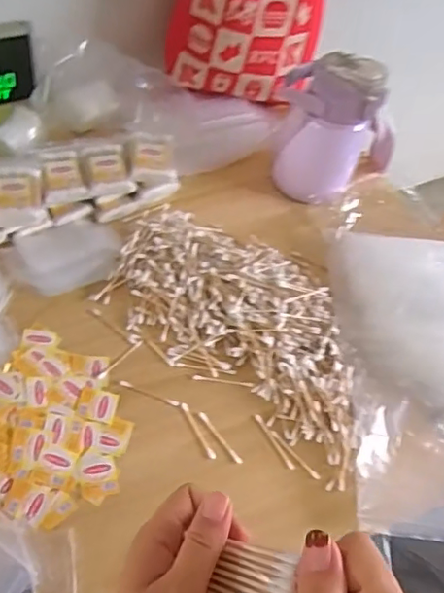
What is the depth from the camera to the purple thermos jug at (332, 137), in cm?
72.8
